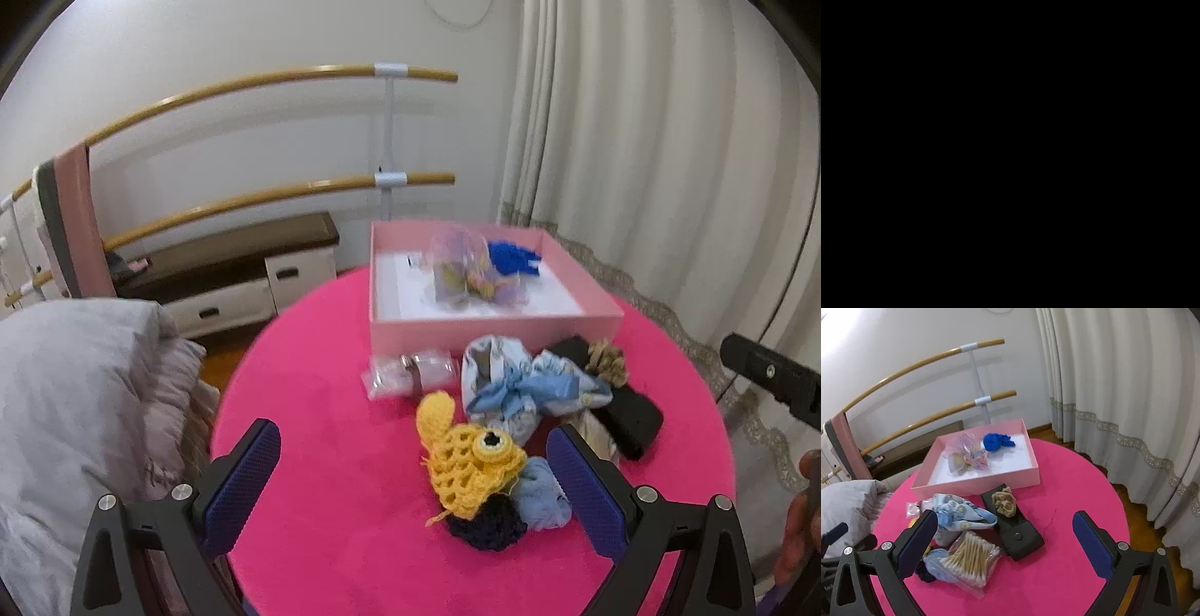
(1) Which is the more distant of the round pink table near <1071, 559> and the sheer pastel scrunchie near <966, 457>?
Solution: The more distant is the sheer pastel scrunchie.
(2) Which is the more distant of the tan scrunchie near <1004, 503> and the pink box near <979, 486>?
Solution: The more distant is the pink box.
(3) Which is the more distant of the blue scrunchie near <995, 441> and the black case near <1019, 532>?
Solution: The more distant is the blue scrunchie.
(4) Which is the more distant of pixel <1033, 498> and pixel <1024, 538>?
Solution: The more distant is pixel <1033, 498>.
(5) Which is the more distant of the light-blue patterned scrunchie near <961, 514> and pixel <1116, 481>?
Solution: The more distant is pixel <1116, 481>.
(6) Distance of pixel <1080, 406> from the lens?
Solution: Pixel <1080, 406> sits about 1143mm away.
(7) Pixel <1068, 498> vs pixel <952, 539>: is the first one farther from the camera?
Solution: yes
(8) Depth reading at pixel <992, 547>?
Solution: It's 213mm away.
